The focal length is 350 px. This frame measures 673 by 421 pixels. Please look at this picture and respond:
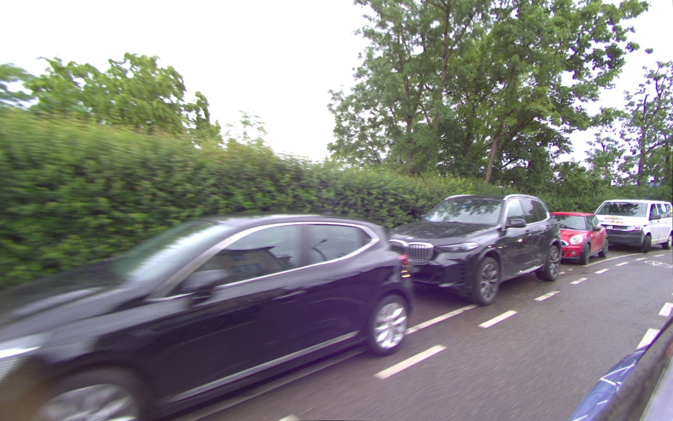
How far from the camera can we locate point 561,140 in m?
16.8

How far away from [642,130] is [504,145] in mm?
15975

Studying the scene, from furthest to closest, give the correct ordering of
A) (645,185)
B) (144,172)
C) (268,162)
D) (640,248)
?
(645,185)
(640,248)
(268,162)
(144,172)

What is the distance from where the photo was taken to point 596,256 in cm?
1093

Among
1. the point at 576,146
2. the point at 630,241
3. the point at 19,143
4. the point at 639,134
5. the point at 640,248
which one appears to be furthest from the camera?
the point at 639,134

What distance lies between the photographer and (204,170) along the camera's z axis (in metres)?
6.40

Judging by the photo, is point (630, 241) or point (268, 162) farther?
point (630, 241)

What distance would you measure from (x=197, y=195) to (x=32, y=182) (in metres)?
2.26

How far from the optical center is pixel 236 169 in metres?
6.86

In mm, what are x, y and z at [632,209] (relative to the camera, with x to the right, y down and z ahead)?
(12501, 111, 14464)

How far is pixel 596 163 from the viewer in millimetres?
21082

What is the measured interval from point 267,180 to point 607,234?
11.0 m

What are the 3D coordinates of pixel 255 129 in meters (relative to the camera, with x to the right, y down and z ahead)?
(-2.04, -1.95, 9.21)

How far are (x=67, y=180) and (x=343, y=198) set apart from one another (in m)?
5.62

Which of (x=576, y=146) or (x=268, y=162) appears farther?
(x=576, y=146)

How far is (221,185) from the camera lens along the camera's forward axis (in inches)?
260

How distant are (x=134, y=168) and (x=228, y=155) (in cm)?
167

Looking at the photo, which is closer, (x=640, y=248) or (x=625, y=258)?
(x=625, y=258)

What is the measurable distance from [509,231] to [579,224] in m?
6.00

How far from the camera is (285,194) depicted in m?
7.58

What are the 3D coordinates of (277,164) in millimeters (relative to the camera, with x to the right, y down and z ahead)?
(-1218, -887, 7715)

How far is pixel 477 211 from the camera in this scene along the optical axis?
759cm

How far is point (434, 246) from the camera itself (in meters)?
5.36
